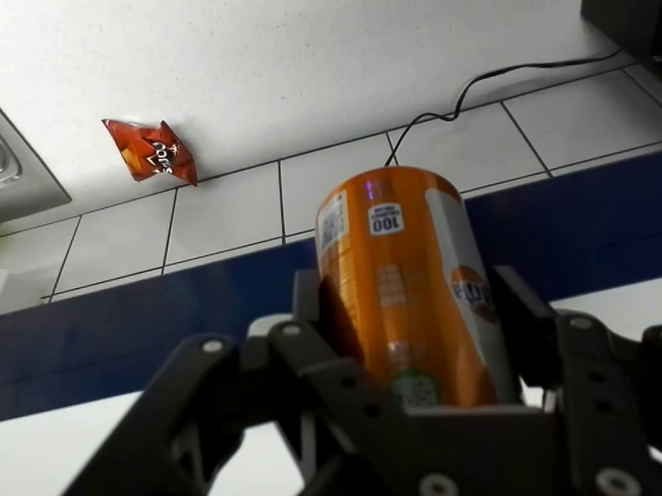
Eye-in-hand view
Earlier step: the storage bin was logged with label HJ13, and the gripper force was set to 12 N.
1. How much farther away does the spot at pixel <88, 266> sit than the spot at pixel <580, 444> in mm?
777
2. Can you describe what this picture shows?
A dark gripper holds an orange drink can in front of a pale counter with a blue edge, where a red snack bag and a black cable are lying.
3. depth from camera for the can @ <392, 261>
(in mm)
146
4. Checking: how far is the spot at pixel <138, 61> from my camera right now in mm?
765
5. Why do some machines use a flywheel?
A flywheel stores spinning energy, which helps keep the machine's speed steady.
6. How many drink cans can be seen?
Just one
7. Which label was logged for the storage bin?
HJ13
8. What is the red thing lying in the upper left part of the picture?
A bag of chips
